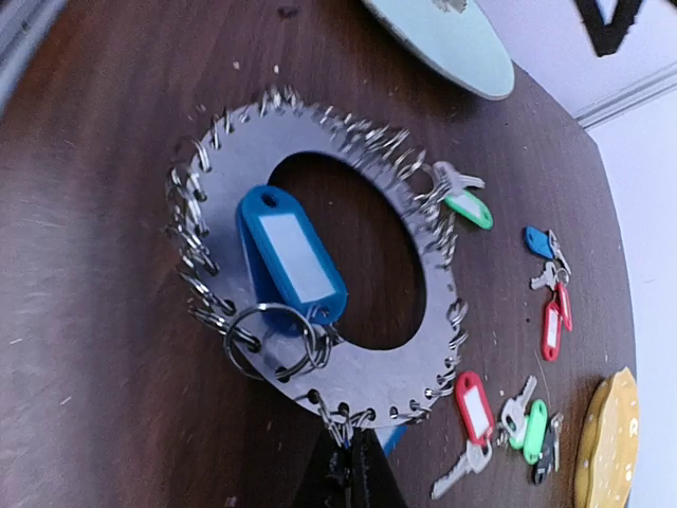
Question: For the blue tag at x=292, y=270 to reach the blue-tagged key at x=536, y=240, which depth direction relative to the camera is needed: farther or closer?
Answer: farther

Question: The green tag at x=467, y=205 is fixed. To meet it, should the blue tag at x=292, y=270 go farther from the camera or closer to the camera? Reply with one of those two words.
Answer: farther

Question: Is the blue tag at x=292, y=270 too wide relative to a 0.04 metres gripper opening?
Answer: nope

